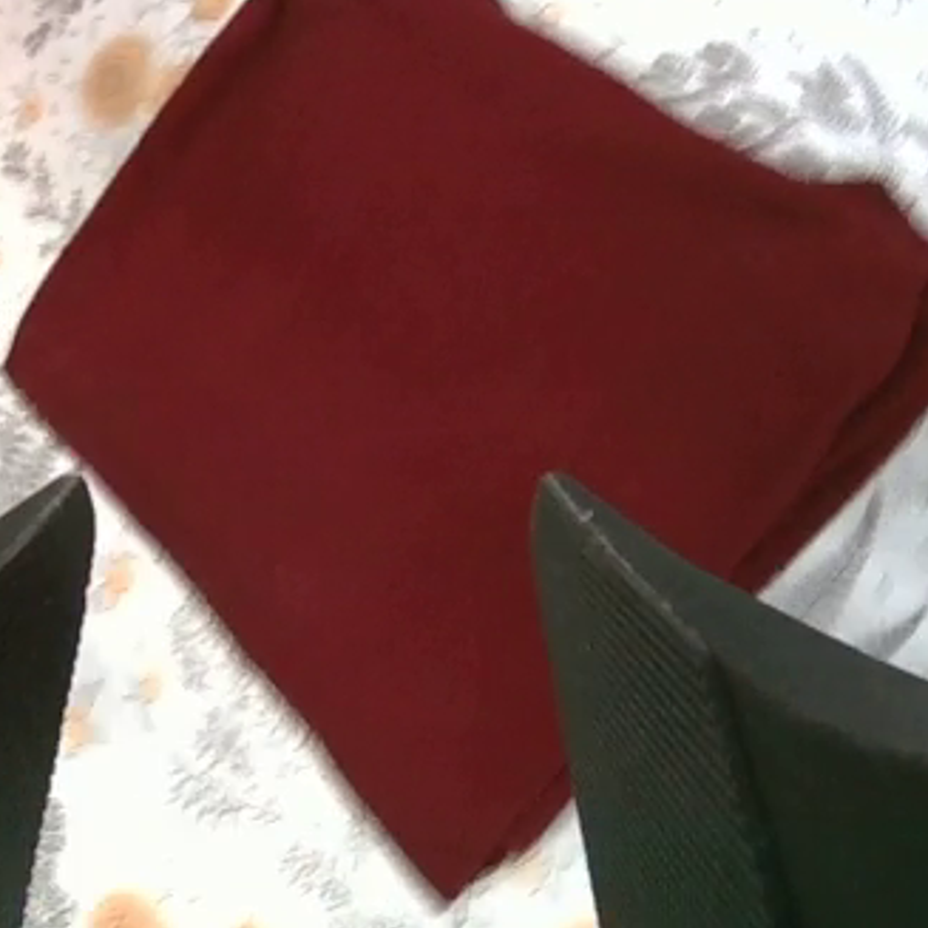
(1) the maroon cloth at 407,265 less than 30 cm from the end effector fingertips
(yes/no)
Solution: Yes.
